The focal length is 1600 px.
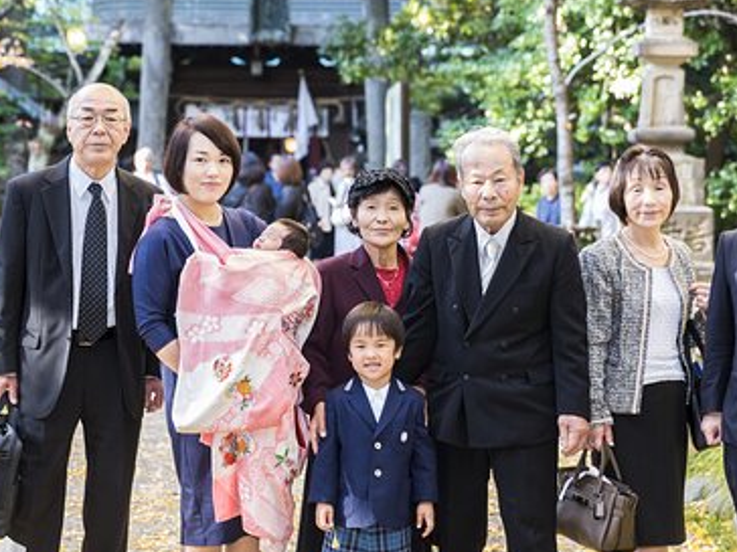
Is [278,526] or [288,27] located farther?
[288,27]

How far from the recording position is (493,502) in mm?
7851

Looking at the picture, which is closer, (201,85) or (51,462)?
(51,462)

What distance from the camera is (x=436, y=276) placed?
487 centimetres

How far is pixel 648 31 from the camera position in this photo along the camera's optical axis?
13490mm

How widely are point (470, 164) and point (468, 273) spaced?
0.33 m

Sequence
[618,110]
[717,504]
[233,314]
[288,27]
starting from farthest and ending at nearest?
[288,27]
[618,110]
[717,504]
[233,314]

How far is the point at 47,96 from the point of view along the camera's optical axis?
23.2 metres

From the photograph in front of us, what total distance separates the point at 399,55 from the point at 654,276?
44.8ft

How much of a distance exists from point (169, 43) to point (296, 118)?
4221 millimetres

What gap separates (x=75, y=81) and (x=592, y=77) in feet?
27.1

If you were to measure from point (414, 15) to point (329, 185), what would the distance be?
7.33ft

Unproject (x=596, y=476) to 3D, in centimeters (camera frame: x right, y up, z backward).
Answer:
(68, -59, -474)

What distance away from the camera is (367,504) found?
471 cm

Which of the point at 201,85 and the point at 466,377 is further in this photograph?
the point at 201,85

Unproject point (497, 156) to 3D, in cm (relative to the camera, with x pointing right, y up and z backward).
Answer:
(38, 35, -474)

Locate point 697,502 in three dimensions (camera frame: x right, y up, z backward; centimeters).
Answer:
(159, -110, -773)

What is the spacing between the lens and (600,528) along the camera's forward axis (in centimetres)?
465

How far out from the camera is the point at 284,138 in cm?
2487

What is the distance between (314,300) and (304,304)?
0.05 meters

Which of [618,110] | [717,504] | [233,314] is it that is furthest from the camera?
[618,110]

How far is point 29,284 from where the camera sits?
494cm

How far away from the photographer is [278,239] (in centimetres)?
483
